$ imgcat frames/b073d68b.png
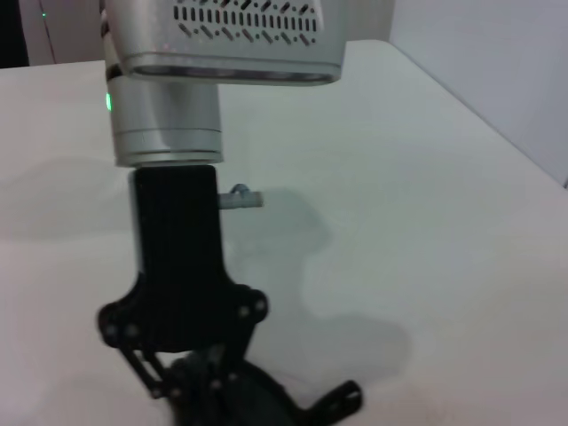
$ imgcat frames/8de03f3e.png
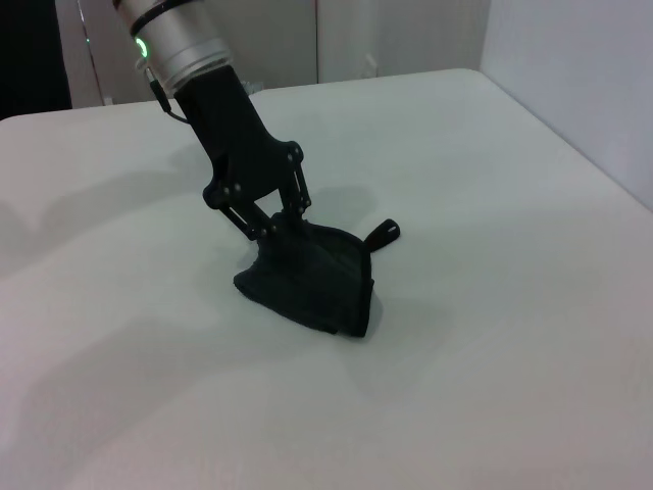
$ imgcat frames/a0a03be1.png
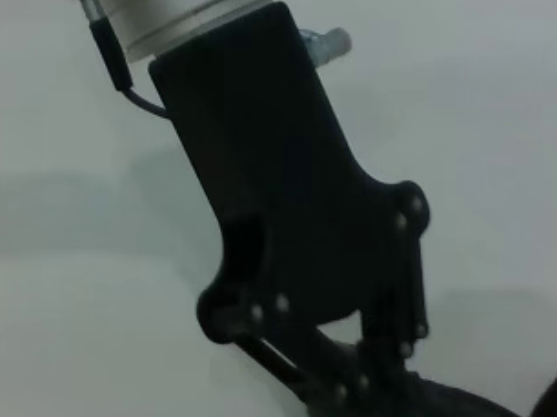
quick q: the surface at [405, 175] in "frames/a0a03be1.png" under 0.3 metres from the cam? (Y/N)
N

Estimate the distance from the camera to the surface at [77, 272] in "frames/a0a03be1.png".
0.471 metres

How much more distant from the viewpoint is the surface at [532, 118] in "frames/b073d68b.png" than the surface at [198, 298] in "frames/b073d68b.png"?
0.304 metres

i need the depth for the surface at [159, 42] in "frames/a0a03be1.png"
0.313 metres

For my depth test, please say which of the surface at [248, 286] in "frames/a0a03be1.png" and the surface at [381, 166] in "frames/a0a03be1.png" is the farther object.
the surface at [381, 166] in "frames/a0a03be1.png"

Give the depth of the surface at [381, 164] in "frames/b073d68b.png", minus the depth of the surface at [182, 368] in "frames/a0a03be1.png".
0.135 metres

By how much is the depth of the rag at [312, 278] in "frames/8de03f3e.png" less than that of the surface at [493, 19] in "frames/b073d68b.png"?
0.153 metres

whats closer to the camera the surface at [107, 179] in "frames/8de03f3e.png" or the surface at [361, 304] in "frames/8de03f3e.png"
the surface at [361, 304] in "frames/8de03f3e.png"

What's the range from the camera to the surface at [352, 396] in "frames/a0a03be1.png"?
0.338 metres

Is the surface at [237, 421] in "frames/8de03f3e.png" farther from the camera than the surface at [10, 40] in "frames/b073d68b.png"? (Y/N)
N

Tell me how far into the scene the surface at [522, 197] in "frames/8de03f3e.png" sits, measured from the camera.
0.587 metres

